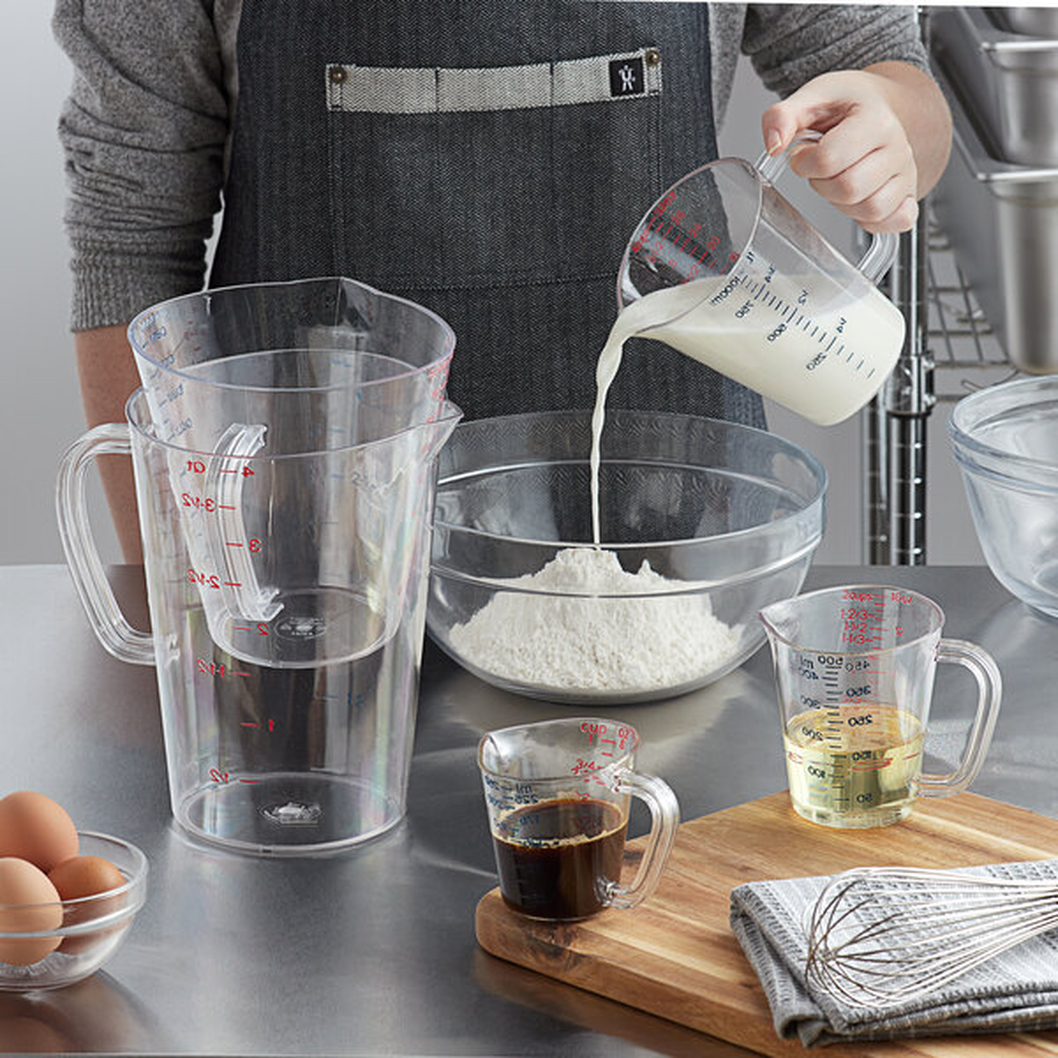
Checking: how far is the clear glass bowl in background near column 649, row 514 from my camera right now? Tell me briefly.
Depth: 1.47 meters.
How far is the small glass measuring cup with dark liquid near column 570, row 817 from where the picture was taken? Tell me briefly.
Maybe 1.11 meters.
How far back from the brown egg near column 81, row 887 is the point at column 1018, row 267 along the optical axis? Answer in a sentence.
Depth difference is 0.79 meters.
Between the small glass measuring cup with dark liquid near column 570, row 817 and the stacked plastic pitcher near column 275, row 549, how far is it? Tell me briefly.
Estimated: 0.19 meters.
